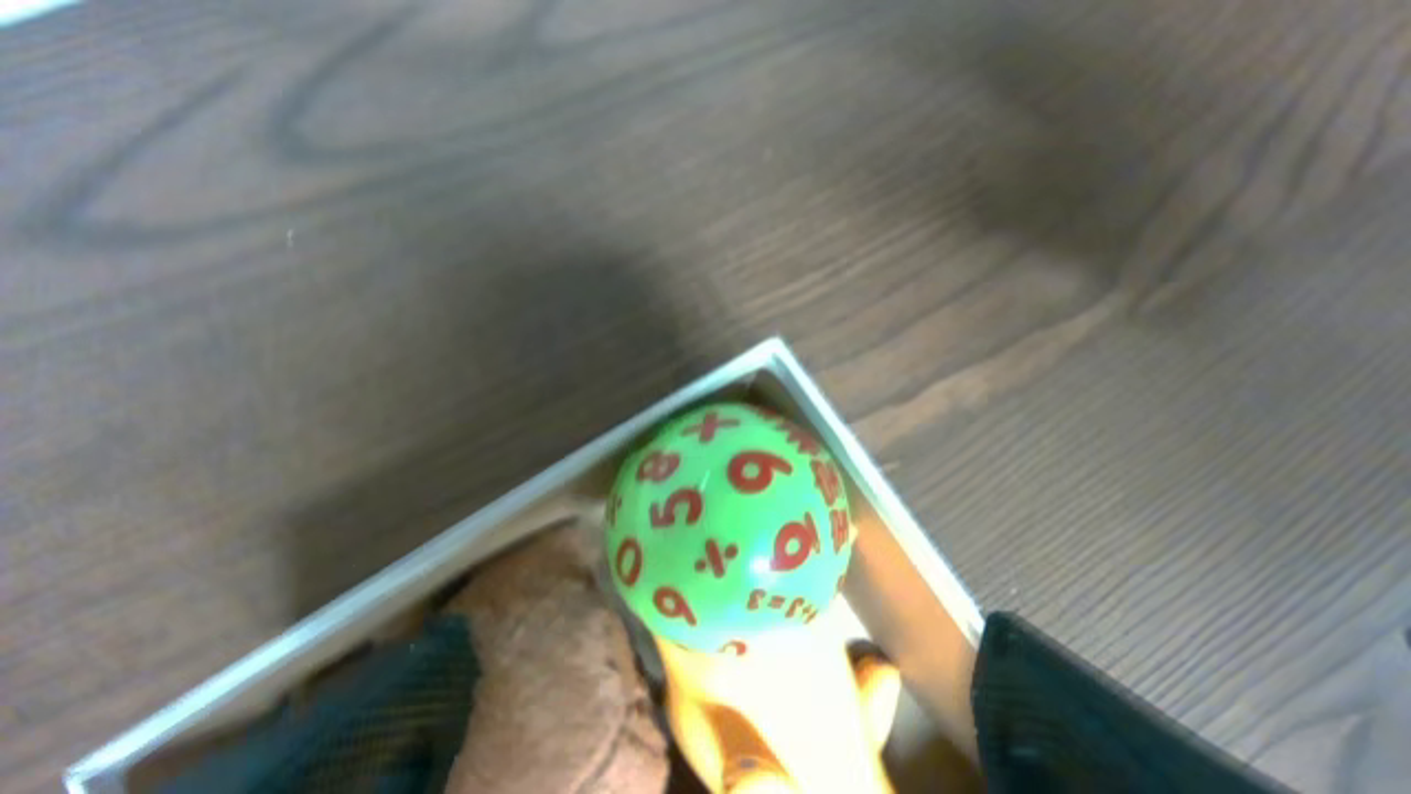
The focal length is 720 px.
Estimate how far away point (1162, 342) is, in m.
0.318
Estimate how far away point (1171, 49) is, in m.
0.361
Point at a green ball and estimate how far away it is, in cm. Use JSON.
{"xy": [733, 532], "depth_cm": 16.1}
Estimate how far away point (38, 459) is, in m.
0.256
